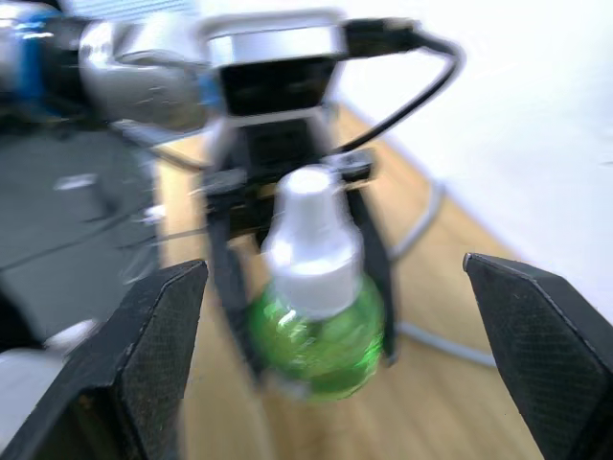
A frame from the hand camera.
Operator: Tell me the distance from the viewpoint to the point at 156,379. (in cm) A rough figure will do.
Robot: Roughly 7 cm
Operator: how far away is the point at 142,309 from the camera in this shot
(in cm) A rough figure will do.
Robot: Roughly 7 cm
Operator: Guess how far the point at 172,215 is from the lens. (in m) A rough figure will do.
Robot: Roughly 0.40 m
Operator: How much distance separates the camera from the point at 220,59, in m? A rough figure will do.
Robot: Roughly 0.12 m
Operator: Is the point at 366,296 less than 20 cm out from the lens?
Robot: Yes
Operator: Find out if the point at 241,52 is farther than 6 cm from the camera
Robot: Yes
